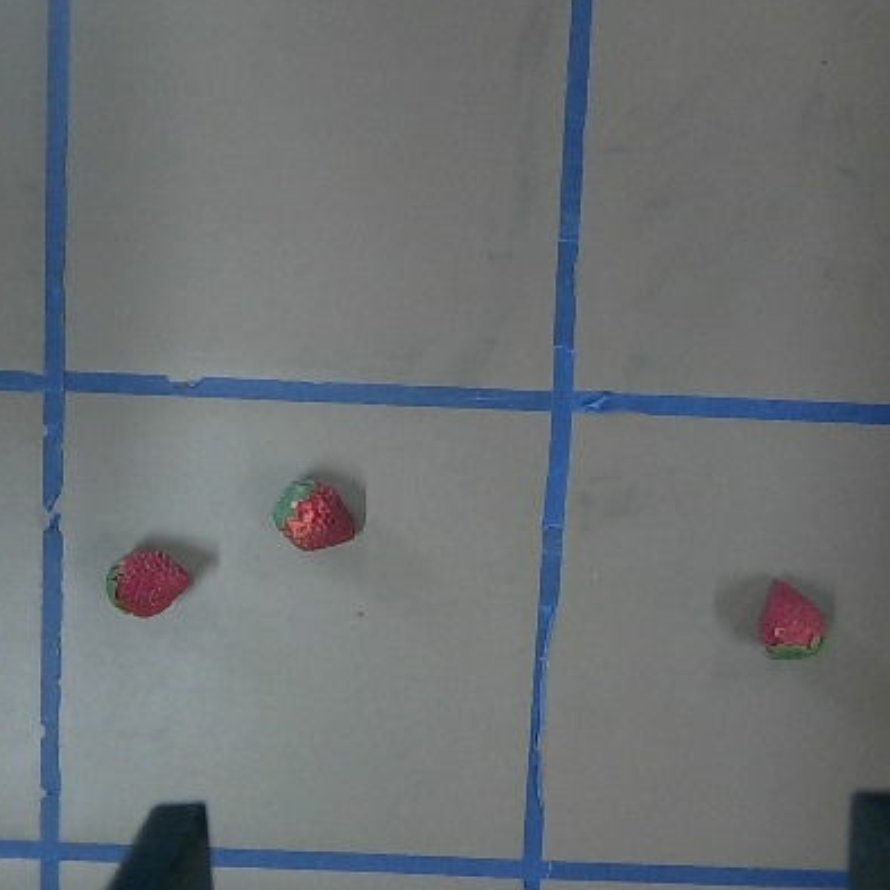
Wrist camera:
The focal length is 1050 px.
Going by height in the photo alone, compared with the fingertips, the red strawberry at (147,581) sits higher.
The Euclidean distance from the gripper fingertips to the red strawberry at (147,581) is 356 mm.
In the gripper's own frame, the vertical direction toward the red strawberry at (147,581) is down.
